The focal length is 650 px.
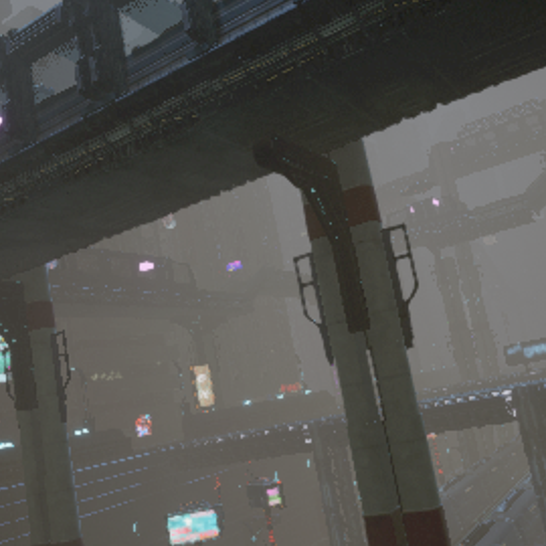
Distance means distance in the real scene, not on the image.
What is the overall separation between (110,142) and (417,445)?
11.0 m

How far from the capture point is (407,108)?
16050 mm

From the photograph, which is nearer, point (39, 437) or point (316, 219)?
point (316, 219)

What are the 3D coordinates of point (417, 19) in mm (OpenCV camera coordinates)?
(2748, -4751, 12161)

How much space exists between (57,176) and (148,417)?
48.8m

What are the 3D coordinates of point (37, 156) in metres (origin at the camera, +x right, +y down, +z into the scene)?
(-5.97, -2.94, 17.02)

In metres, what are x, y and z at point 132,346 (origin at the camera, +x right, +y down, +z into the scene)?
(-13.44, 7.26, 63.46)

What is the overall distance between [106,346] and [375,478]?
48.8 m

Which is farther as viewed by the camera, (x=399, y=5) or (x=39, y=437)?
(x=39, y=437)

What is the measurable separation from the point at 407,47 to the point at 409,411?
364 inches

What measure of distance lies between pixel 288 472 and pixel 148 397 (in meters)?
15.8

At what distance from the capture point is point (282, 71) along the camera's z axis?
1366 centimetres

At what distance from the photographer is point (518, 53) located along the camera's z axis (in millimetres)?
14195

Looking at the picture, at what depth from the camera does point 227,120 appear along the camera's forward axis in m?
15.0

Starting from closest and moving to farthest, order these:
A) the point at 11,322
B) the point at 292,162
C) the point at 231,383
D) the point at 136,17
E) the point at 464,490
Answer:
the point at 292,162, the point at 136,17, the point at 11,322, the point at 464,490, the point at 231,383

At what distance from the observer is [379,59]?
13449 millimetres

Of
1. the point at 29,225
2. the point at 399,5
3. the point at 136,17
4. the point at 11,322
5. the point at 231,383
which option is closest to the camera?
the point at 399,5

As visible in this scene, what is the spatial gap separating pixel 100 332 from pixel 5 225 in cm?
4246

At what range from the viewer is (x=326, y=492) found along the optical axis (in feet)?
136

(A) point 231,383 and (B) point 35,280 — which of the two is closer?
(B) point 35,280

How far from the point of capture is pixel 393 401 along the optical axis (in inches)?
684

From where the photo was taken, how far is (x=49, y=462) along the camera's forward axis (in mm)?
24534

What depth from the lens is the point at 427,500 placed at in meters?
16.6
